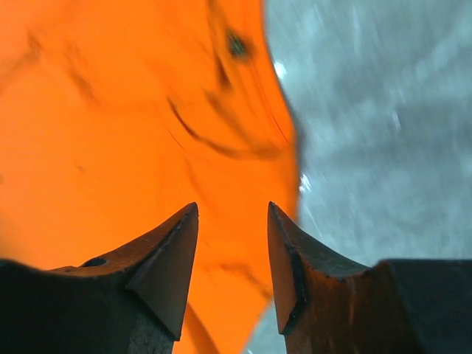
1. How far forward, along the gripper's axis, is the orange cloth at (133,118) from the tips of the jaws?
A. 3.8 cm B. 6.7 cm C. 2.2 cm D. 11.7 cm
D. 11.7 cm
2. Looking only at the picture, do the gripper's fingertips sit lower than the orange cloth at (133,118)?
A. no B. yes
B. yes
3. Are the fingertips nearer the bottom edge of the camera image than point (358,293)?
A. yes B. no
B. no
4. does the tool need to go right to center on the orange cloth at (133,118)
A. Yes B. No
B. No
